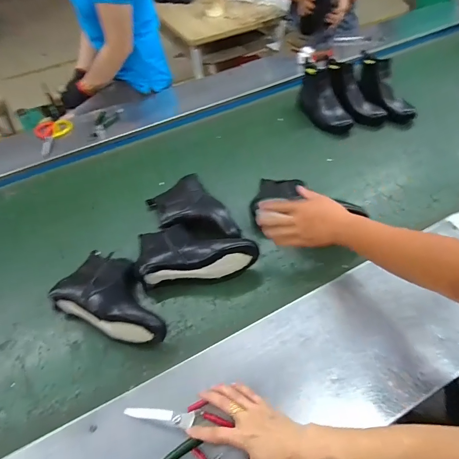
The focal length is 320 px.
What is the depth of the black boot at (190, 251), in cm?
70.2
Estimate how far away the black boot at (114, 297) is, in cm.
64.1
